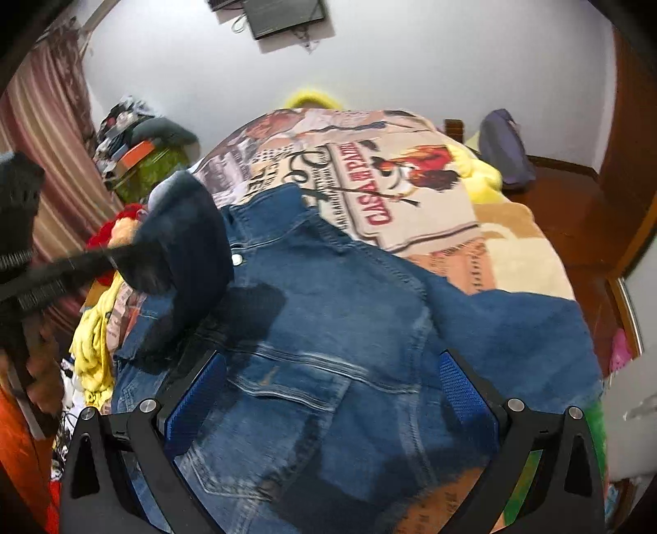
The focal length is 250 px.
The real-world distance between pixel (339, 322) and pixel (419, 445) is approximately 6 in.
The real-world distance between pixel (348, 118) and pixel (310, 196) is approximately 17 in.
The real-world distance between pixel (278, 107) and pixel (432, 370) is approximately 63 in.
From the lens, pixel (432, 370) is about 8 in away.
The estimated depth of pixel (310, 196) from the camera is 15 in.
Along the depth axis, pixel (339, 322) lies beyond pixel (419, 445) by 4 in.
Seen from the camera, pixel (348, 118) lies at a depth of 25 in.
